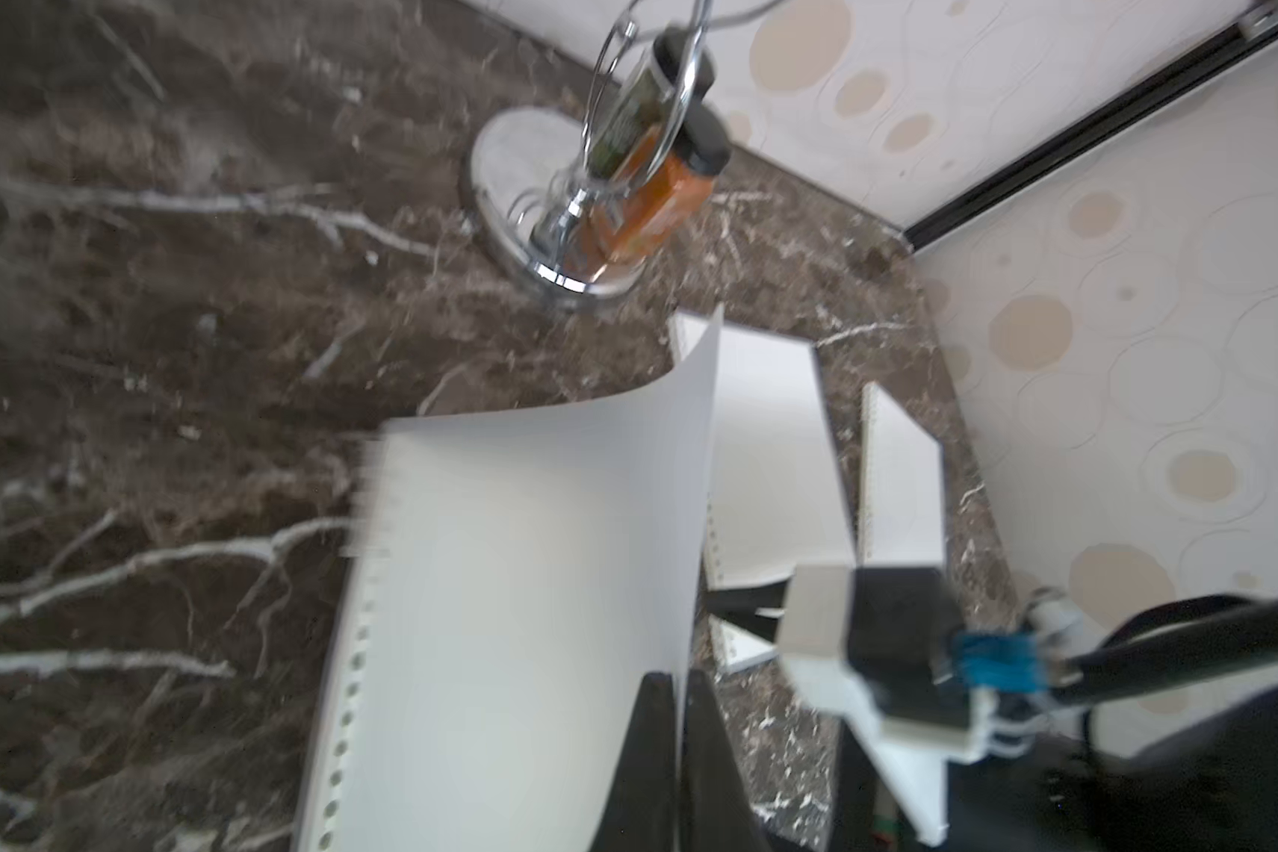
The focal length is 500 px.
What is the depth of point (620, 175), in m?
0.335
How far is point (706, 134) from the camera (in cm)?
29.8
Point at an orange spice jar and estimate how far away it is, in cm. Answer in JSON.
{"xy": [624, 229], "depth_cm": 34.7}
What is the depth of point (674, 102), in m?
0.269
